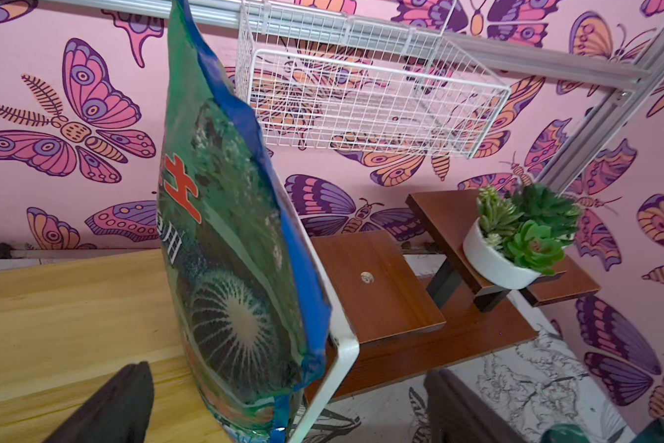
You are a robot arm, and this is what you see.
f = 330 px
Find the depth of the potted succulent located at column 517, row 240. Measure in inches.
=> Relative to the camera, the potted succulent located at column 517, row 240 sits at a depth of 13.3 inches.
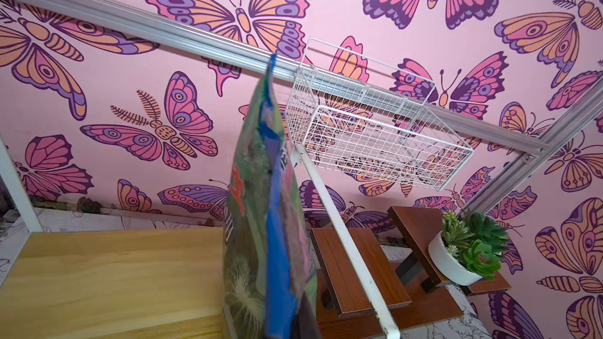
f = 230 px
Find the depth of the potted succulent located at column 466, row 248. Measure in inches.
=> Relative to the camera, the potted succulent located at column 466, row 248 sits at a depth of 13.6 inches.
